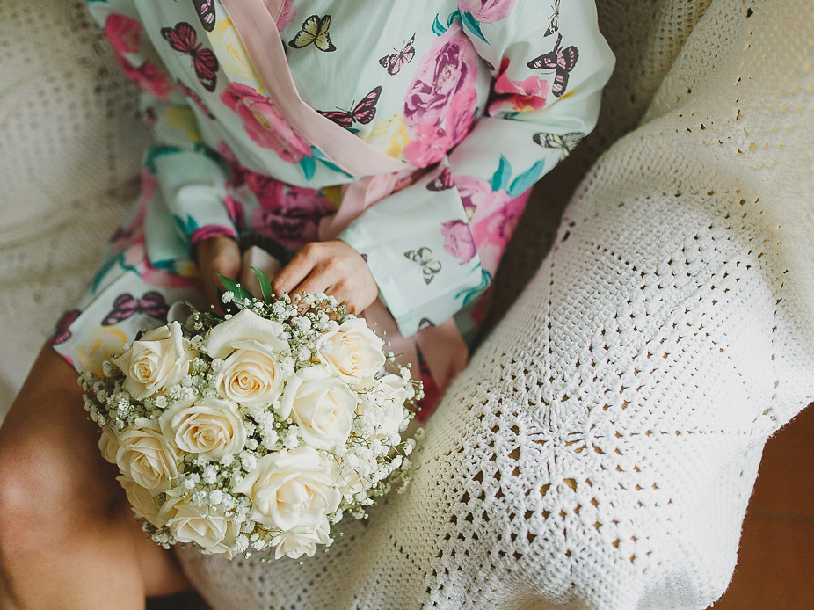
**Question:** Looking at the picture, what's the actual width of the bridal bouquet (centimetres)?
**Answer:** 22.0 cm.

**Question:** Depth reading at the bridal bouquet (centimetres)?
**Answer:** 65.1 cm.

